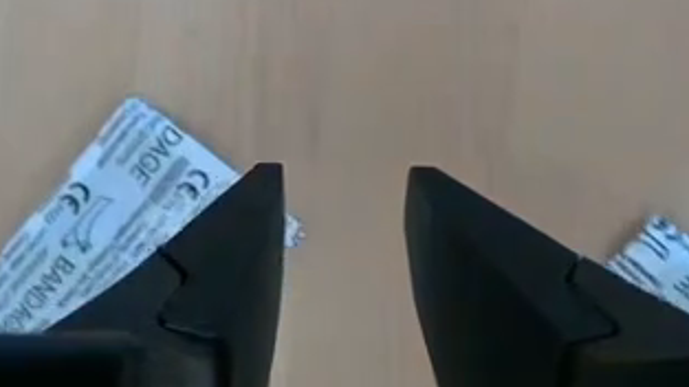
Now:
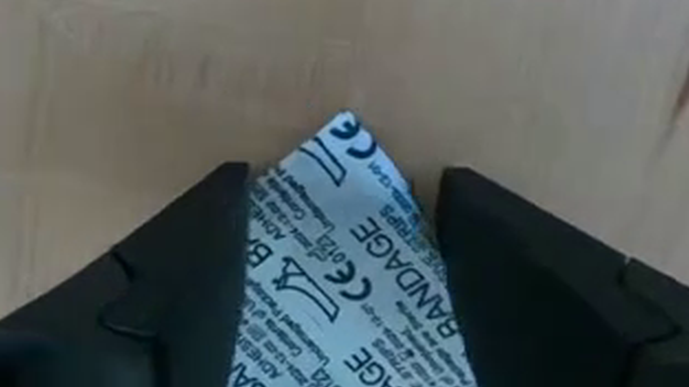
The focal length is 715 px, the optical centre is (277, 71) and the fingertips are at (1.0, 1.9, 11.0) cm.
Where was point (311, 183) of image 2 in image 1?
[645, 260]
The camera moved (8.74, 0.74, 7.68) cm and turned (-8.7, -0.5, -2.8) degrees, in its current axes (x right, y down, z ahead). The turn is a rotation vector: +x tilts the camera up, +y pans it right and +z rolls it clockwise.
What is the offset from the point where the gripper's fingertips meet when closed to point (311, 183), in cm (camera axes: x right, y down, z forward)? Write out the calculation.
Match in image 1: (645, 260)
Lens distortion: small
Corrected for the turn = (645, 260) rotated by (8.7, 0.5, 2.8) degrees = (635, 165)
Parallax in x = 635 - 311 = 324 px
Pixels from centre = 635 - 277 = 358 px
Depth = (focal length * move right - pixels from centre * move ahead) / parallax = (715 * 8.74 - 358 * 7.68) / 324 = (6249.1 - 2749.44) / 324 = 3499.66 / 324 = 10.8 cm
Right of the camera = (x - centre x) * depth / focal length = (311 - 277) * 10.8 / 715 = 0.5 cm
Down from the camera = (y - centre y) * depth / focal length = (183 - 71) * 10.8 / 715 = 1.7 cm
Offset = (right, down, depth) - fingertips = (0.5, 1.7, 10.8) - (1.0, 1.9, 11.0) = (-0.5, -0.2, -0.2) cm
Would the fingertips close on that exact spot? yes
